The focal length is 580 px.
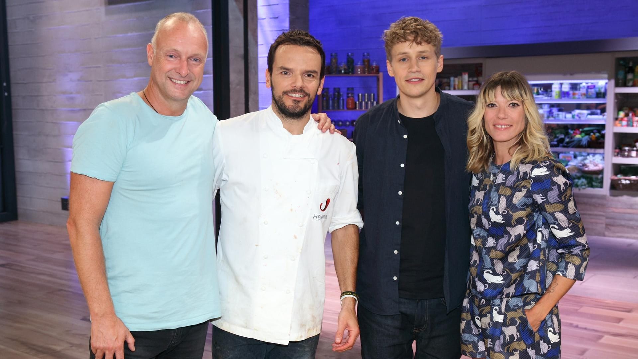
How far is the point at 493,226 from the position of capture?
6.32 ft

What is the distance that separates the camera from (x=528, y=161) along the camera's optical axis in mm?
1910

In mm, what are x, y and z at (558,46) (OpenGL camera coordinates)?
(2910, 1618, -7086)

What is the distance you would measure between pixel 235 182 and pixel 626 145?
664 cm

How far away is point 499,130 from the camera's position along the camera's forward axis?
197 cm

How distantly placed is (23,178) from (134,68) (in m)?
2.65

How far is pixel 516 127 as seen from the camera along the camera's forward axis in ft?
6.45

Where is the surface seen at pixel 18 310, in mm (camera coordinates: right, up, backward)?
(-2185, -948, -4227)

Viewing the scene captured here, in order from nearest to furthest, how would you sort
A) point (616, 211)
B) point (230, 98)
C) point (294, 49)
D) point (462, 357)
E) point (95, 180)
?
point (95, 180), point (294, 49), point (462, 357), point (230, 98), point (616, 211)

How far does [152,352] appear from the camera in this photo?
171 cm

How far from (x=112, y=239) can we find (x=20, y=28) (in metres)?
7.15

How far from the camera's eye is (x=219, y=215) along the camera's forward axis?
17.5 ft

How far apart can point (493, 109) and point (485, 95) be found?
0.20ft

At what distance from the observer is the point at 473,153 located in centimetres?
204

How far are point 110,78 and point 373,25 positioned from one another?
3960 millimetres

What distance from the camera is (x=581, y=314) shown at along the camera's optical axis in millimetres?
4168

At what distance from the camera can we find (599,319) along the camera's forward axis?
406 cm

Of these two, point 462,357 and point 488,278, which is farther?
point 462,357

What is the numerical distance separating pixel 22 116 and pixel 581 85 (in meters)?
7.23

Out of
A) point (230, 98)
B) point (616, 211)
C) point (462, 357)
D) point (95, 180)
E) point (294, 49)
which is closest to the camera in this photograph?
point (95, 180)

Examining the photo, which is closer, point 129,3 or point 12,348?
point 12,348

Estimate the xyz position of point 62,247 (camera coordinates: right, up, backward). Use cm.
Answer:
(-277, -73, -629)
